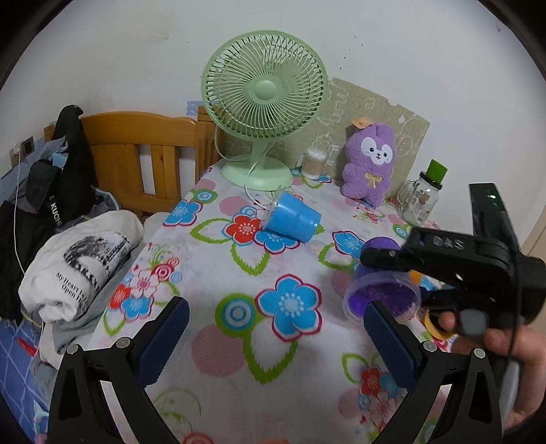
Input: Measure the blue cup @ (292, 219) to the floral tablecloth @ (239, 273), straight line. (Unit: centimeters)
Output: The distance is about 11.0 centimeters.
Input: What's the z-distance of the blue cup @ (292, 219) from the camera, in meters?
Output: The depth is 0.308 meters.
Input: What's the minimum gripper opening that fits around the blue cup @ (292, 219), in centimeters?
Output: Just about 7.1 centimeters.
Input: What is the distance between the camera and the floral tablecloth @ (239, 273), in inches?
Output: About 10.7 inches.
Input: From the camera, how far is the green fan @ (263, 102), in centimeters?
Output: I'd say 28.8 centimeters.
